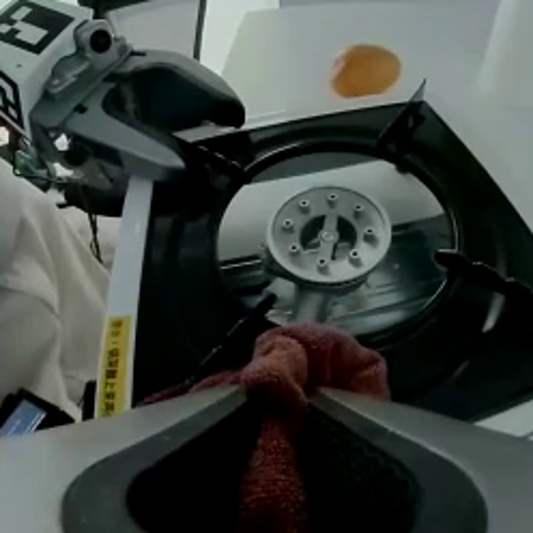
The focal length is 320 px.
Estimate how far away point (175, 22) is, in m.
1.32
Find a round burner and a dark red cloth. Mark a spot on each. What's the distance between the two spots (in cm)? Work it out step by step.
Round burner: at (334, 237), depth ≈ 18.3 cm
Dark red cloth: at (284, 387), depth ≈ 9.6 cm
Gap in the image plane ≈ 5.4 cm
Depth gap = 18.3 - 9.6 = 8.7 cm
Straight-line distance = √(gap in the image plane² + depth gap²) = √(5.4² + 8.7²) = 10.2 cm
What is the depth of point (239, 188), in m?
0.20
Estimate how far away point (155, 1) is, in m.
1.24
